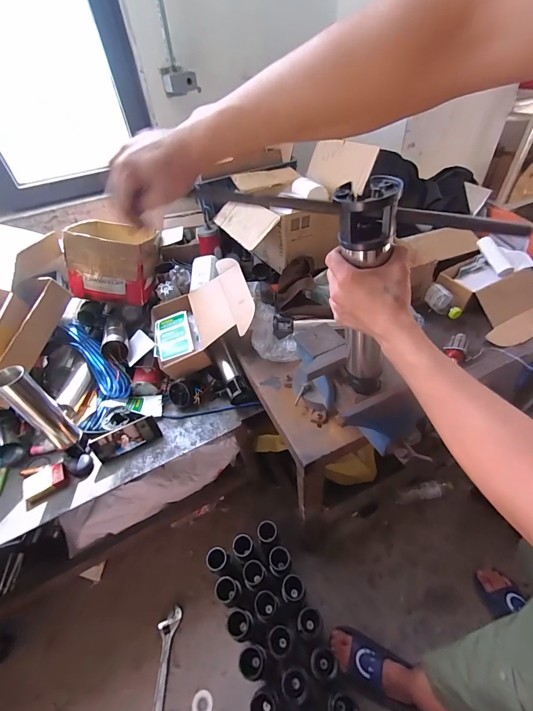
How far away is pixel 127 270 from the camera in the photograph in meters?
0.986

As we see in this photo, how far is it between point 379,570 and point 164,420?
2.976 ft

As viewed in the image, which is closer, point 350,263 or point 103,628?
point 350,263

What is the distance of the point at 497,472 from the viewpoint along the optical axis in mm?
252

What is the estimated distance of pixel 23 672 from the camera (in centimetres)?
103.5

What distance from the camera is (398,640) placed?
0.930m

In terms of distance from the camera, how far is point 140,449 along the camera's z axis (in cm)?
82.4

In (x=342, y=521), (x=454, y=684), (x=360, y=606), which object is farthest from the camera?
(x=342, y=521)

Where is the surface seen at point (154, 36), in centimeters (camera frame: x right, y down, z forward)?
(-41.2, -116.7, 116.4)

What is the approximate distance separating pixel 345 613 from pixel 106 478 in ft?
2.904

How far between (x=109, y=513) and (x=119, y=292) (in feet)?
2.443

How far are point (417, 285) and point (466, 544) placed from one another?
0.986 m

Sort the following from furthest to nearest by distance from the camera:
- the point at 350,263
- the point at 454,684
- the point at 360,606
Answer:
the point at 360,606 → the point at 454,684 → the point at 350,263

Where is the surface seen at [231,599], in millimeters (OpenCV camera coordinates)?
(-95, 660, 814)

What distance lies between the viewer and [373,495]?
1192 millimetres

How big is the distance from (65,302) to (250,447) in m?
0.778

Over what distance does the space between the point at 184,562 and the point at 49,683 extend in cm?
53.2

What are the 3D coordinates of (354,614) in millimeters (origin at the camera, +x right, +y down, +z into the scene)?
(291, 851, 986)

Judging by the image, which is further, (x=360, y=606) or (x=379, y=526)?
(x=379, y=526)

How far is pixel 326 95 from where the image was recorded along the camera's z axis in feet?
0.888

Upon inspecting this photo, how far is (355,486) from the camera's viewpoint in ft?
3.999

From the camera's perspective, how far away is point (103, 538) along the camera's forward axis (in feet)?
3.521

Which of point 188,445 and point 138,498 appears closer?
point 188,445
